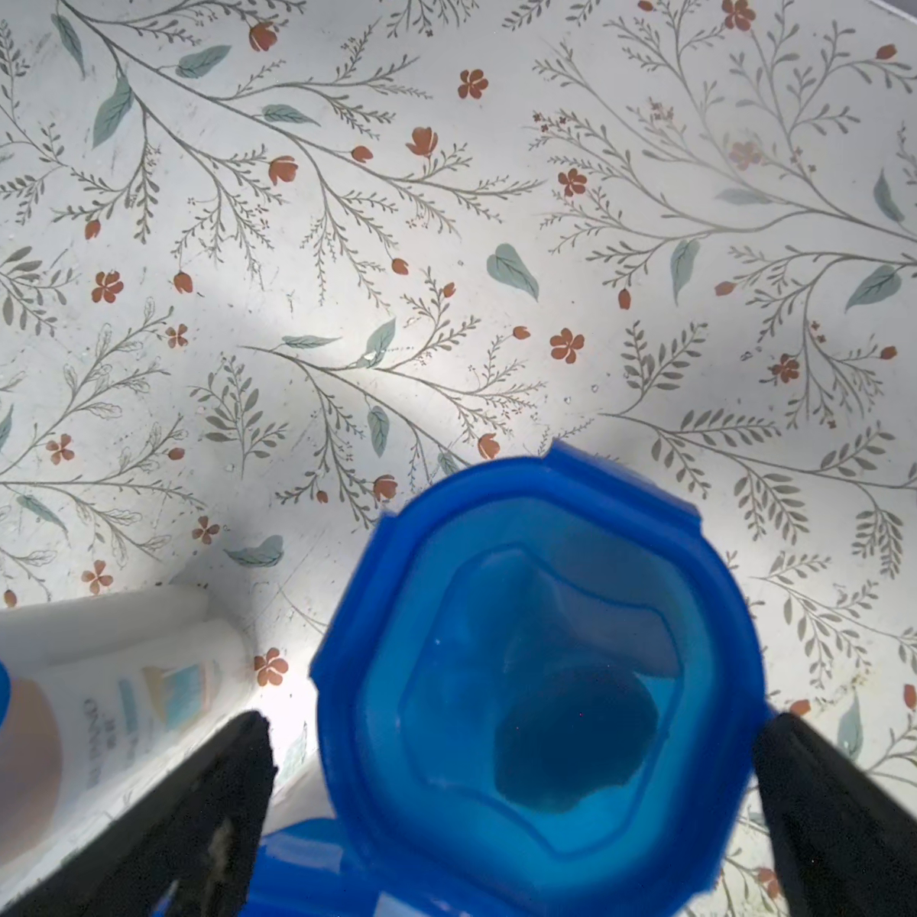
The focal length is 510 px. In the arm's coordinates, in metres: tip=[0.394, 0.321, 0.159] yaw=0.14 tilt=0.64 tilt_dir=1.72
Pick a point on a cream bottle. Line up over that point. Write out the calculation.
Cream bottle: at (111, 708)
Going straight down, the gripper lands at: (525, 625)
Offset right in the image ≈ -0.127 m
Offset up in the image ≈ -0.013 m
Image right, in the arm's axes = (cos(yaw), sin(yaw)) = (cos(0.14), sin(0.14)) = (0.990, 0.140)
Image up, in the arm's axes = (-sin(yaw), cos(yaw)) = (-0.140, 0.990)
Move = offset right × image right + offset up × image up = -0.127 × (0.990, 0.140) + (-0.013) × (-0.140, 0.990) = (-0.124, -0.031) m
Target = tip + move = (0.394, 0.321) + (-0.124, -0.031) = (0.270, 0.290) m
Distance to move = √((-0.124)² + (-0.031)²) = 0.128 m
Lined up to begin with (within 0.02 m)? 0.128 ≥ 0.02, so no
